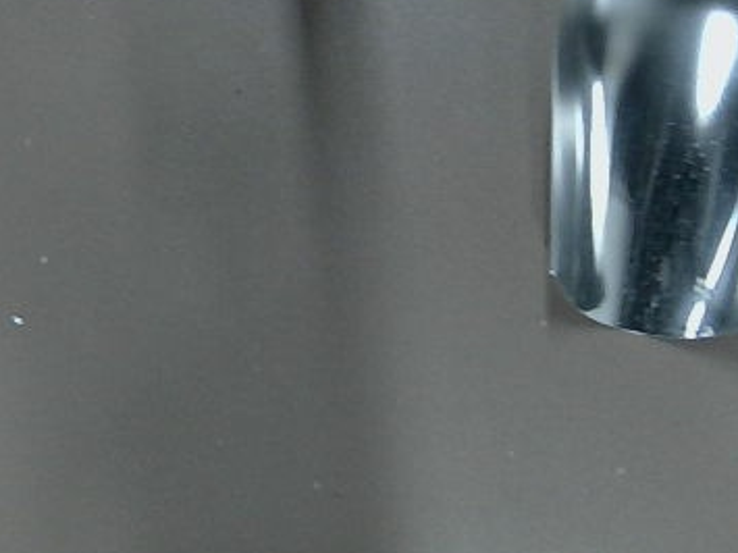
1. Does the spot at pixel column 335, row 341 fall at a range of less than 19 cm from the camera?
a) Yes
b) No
b
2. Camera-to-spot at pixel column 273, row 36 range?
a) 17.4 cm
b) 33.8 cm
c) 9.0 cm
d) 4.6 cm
b
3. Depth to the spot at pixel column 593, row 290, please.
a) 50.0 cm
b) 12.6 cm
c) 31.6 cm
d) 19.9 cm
c
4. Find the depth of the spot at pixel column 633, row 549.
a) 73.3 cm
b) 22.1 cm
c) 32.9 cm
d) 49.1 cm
c
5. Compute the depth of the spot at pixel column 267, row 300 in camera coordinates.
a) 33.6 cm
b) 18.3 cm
a
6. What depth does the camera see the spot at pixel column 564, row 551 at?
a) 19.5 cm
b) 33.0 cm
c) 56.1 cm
b
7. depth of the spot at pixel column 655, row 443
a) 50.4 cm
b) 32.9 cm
b
